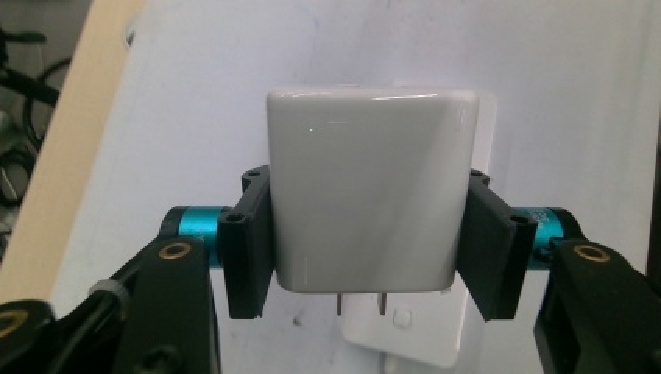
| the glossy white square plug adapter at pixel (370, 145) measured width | 5 centimeters |
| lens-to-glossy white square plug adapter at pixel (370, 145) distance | 8 centimeters |
